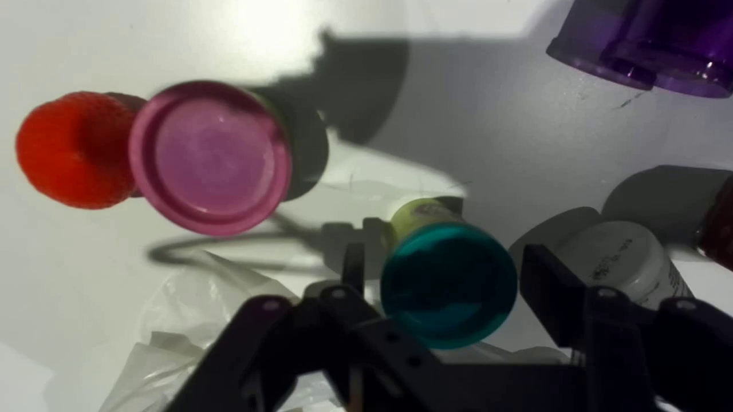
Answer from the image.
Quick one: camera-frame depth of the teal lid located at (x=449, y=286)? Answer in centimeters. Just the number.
15.8

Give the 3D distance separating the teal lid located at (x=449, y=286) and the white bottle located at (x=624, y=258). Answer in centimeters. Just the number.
7.6

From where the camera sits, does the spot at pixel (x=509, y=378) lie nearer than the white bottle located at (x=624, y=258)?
Yes

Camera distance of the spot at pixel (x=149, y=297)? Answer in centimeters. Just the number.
21.3

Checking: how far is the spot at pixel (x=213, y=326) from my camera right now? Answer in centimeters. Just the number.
20.9

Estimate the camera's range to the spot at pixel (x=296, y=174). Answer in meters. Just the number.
0.193

